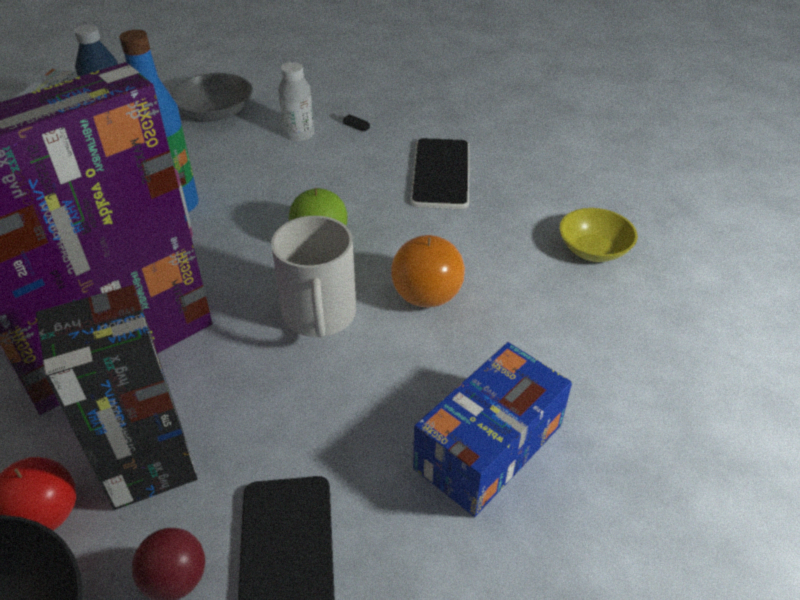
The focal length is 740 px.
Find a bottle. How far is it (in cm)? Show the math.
Position in the image: (295, 103)
Endpoints: (291, 62), (299, 140)
Size in the image = sqrt((299 - 291)**2 + (140 - 62)**2) = 78 px
Real size ~ 11.0 cm
Depth = focal length * real size / size in the image = 740 * 11.0 / 78 = 104.4 cm
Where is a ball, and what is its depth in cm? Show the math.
Position in the image: (168, 564)
Endpoints: (132, 563), (204, 563)
Size in the image = 204 - 132 = 72 px
Real size ~ 5.4 cm
Depth = focal length * real size / size in the image = 740 * 5.4 / 72 = 55.5 cm
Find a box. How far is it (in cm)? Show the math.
Position in the image: (490, 427)
Endpoints: (433, 483), (544, 365)
Size in the image = sqrt((544 - 433)**2 + (483 - 365)**2) = 162 px
Real size ~ 14.9 cm
Depth = focal length * real size / size in the image = 740 * 14.9 / 162 = 68.1 cm
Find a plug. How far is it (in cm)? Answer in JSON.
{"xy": [353, 121], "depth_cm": 111.9}
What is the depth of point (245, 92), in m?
1.164
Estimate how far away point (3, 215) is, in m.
0.602
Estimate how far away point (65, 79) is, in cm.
108.8
